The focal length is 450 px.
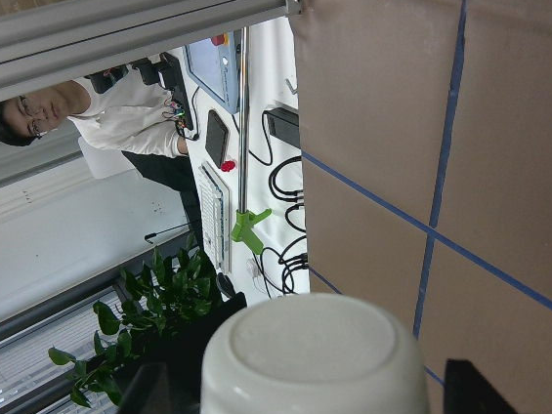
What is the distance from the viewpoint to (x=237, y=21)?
483mm

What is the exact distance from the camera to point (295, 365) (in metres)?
0.11

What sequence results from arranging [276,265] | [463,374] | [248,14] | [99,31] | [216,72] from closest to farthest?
[463,374] → [99,31] → [248,14] → [216,72] → [276,265]

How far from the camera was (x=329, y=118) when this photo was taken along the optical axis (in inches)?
22.97

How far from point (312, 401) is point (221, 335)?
0.03 m

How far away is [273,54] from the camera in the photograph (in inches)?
29.86

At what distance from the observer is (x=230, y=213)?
1269 millimetres

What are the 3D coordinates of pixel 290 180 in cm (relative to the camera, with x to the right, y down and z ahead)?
(2.7, -5.0, 84.4)

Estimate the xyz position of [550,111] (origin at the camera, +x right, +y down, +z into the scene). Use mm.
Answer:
(211, -73, 350)

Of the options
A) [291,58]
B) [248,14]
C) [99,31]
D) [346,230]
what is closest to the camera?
[99,31]

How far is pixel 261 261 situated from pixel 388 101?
785 mm

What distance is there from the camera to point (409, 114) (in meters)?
0.47

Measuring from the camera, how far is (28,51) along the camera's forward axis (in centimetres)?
38.4

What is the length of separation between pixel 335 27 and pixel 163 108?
1.15m

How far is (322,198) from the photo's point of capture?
0.68 metres

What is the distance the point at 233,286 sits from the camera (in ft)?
5.11

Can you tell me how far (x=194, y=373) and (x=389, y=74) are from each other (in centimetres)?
81.2

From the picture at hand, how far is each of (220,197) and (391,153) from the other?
75.3 centimetres

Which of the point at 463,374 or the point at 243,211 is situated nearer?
the point at 463,374

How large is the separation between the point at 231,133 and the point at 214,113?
7.0 cm

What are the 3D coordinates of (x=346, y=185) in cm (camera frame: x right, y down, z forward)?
(9.5, -3.0, 61.9)

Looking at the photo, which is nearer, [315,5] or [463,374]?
[463,374]

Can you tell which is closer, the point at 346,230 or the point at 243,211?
the point at 346,230
